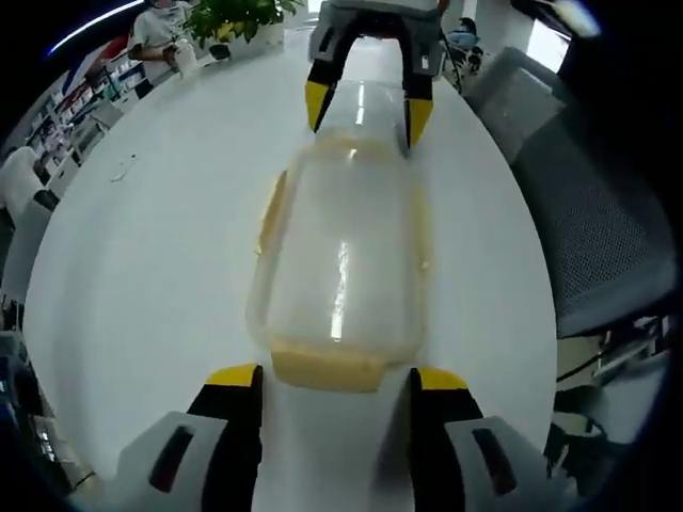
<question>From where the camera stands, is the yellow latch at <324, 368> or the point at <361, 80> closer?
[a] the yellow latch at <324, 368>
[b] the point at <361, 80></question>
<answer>a</answer>
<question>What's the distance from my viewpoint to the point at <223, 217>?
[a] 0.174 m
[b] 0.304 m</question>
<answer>a</answer>
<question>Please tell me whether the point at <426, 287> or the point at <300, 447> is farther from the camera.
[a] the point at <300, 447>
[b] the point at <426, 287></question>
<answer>b</answer>
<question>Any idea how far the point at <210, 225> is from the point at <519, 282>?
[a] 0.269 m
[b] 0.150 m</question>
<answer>a</answer>
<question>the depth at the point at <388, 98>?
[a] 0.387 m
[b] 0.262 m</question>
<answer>b</answer>
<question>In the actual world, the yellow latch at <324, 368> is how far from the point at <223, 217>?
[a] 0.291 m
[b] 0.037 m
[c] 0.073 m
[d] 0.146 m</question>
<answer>d</answer>
